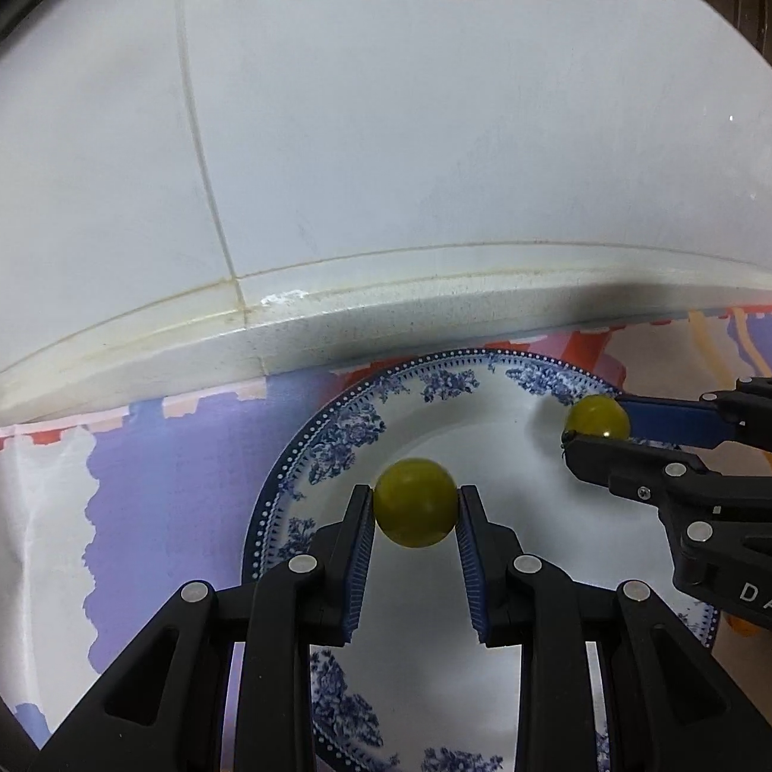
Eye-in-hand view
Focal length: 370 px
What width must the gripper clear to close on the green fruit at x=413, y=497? 1.0 inches
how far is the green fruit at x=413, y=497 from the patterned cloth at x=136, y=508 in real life 5.6 inches
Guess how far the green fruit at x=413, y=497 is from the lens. 4.1 inches
